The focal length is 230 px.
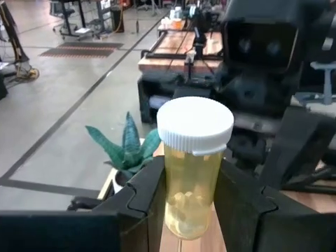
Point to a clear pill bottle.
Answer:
[192,174]

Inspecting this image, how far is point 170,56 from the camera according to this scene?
1.708 meters

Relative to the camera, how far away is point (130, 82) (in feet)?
11.328

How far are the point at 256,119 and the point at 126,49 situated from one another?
16.247 ft

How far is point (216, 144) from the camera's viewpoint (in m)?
0.080

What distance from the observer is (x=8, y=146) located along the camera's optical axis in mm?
2233

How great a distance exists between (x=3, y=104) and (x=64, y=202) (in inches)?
81.29

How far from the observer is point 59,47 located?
5055 mm

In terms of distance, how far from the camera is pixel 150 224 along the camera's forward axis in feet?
0.206

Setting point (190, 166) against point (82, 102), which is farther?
point (82, 102)

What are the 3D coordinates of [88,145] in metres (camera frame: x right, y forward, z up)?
(-0.774, 2.219, -0.188)

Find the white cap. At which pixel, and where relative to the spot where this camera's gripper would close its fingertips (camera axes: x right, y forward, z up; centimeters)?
(195, 125), offset (-0.2, -2.8, 2.0)

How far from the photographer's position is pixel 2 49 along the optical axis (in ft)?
13.882

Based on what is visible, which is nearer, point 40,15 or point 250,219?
point 250,219

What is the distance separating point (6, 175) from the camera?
6.255 ft

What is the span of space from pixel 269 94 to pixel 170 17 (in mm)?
1978

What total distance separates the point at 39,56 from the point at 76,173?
3.682 meters

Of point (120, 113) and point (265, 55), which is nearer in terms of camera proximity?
point (265, 55)

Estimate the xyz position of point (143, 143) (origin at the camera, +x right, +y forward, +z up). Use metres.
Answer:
(-0.060, 0.553, -0.043)
